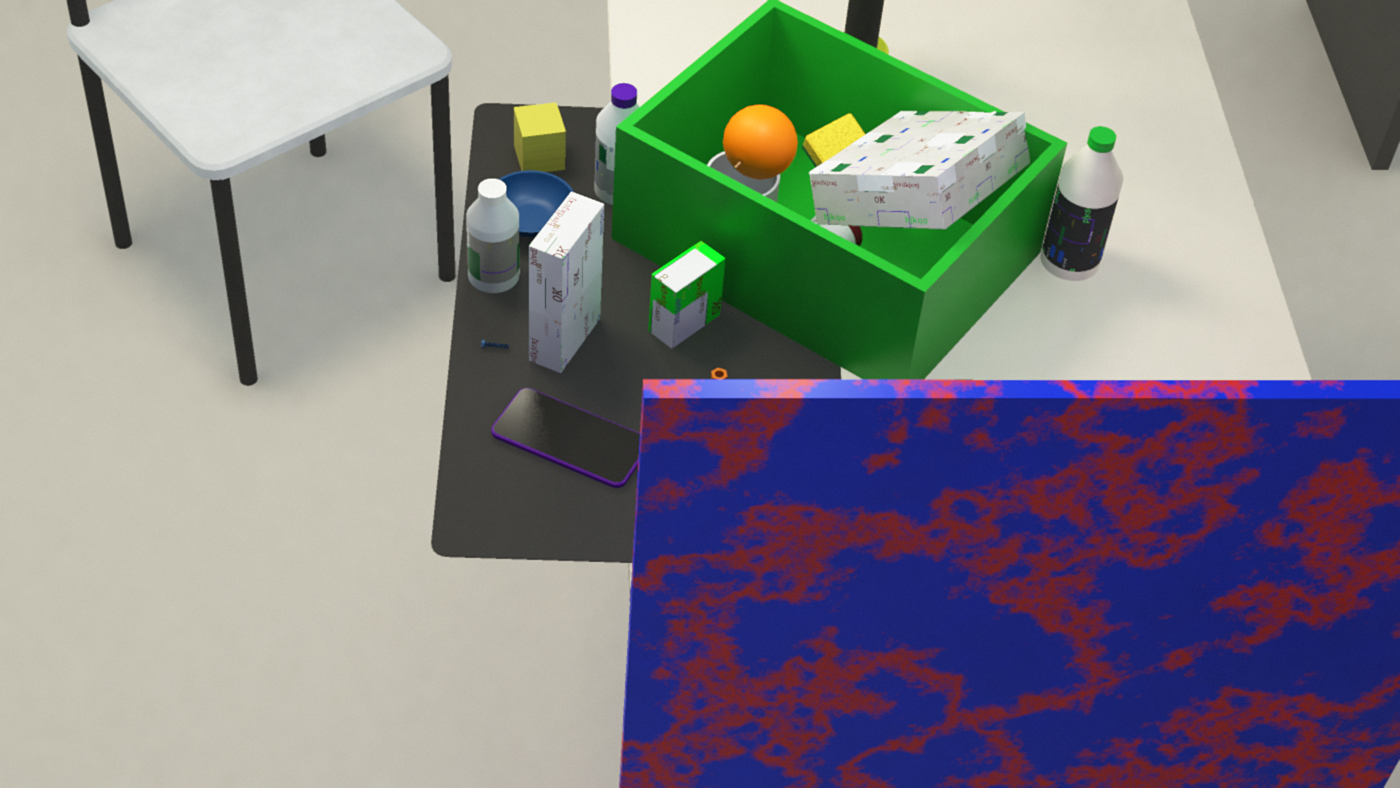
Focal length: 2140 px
Q: Camera distance of the box located at x=565, y=281? Tell me briefly.
A: 2.22 metres or so.
Q: Please compute the straight-line distance between the box located at x=565, y=281 and the block located at x=539, y=137. Tell me briefly.
A: I'd say 0.33 metres.
Q: What's the camera's distance to the block located at x=539, y=137? Tell me briefly.
A: 2.49 metres.
Q: The bottle located at x=493, y=239 is how far from the camera? Tell me briefly.
A: Around 2.33 metres.
